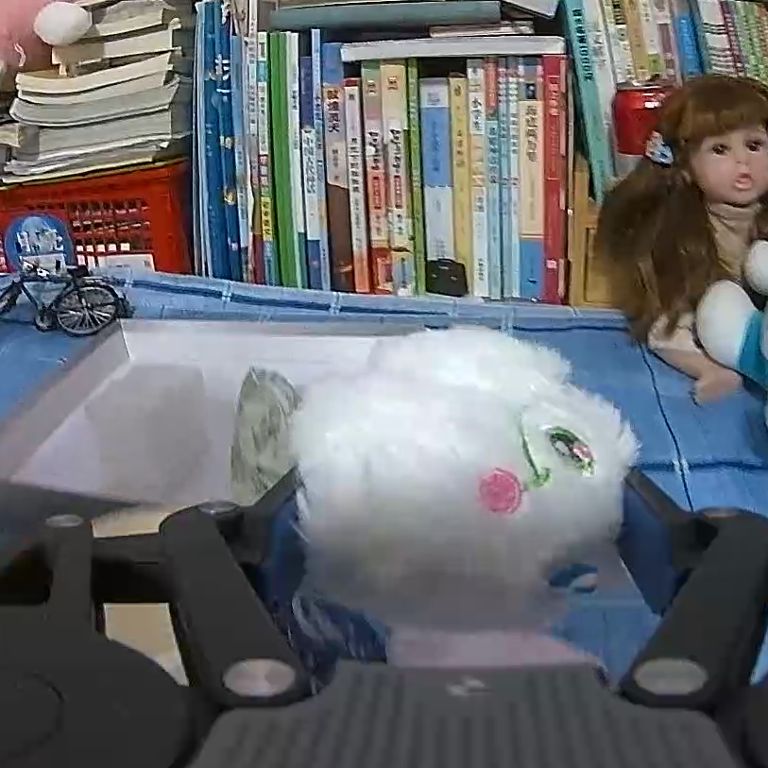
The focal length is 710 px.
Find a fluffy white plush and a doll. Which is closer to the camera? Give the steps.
Fluffy white plush: pixel (452, 442), depth ~ 12.6 cm
Doll: pixel (711, 206), depth ~ 51.7 cm
Compare the depths: 12.6 < 51.7
Answer: fluffy white plush
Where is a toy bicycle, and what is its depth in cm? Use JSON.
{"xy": [51, 300], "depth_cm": 61.4}
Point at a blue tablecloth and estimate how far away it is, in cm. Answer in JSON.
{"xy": [711, 461], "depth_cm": 39.5}
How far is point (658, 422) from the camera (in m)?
0.44
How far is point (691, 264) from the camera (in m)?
0.51
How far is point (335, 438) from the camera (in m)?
0.13
